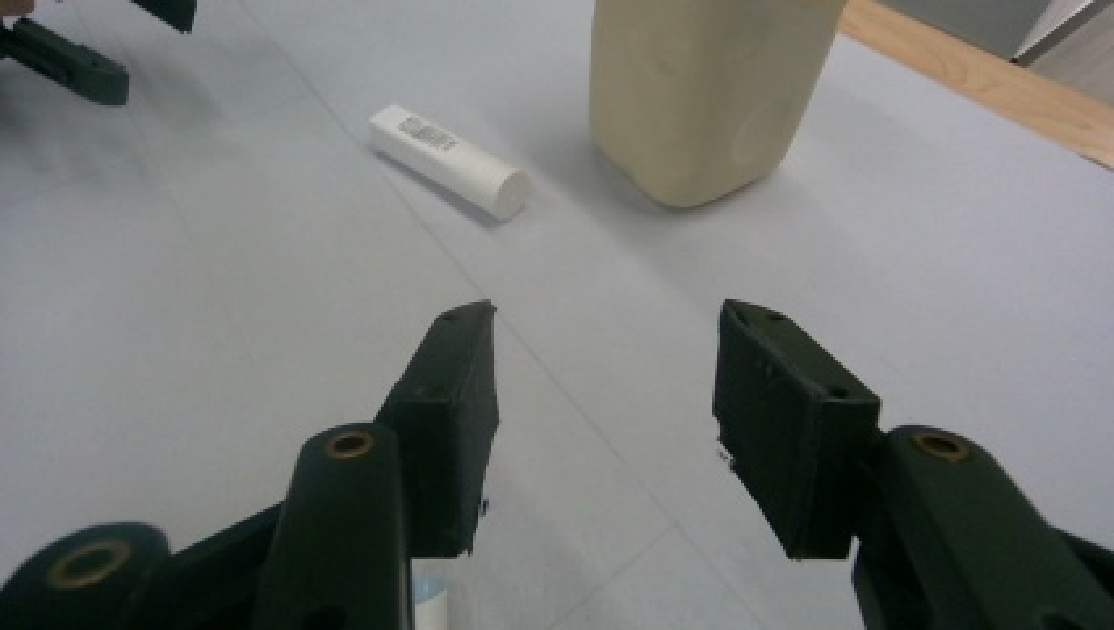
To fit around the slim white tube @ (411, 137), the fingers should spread 2.2 cm.
